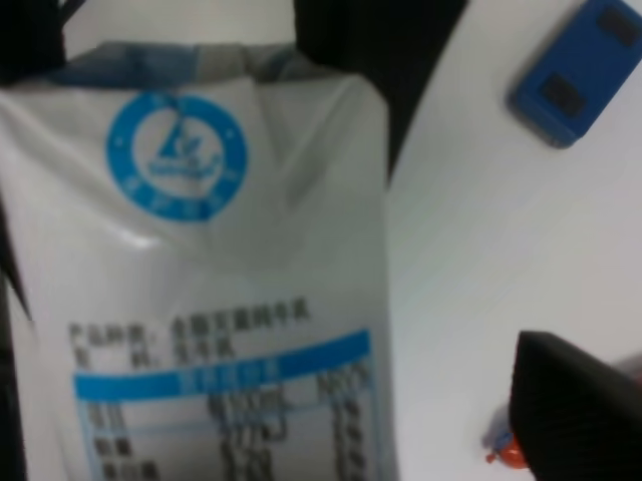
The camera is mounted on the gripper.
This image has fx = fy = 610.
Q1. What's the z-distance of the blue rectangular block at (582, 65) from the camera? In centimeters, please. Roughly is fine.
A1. 37 cm.

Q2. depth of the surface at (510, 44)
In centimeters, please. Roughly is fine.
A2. 40 cm.

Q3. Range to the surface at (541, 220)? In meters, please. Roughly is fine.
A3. 0.39 m.

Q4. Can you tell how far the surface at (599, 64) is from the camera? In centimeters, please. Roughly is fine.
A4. 37 cm.

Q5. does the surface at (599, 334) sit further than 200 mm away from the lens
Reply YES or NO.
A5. YES.

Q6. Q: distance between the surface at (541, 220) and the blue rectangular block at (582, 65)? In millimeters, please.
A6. 96 mm.

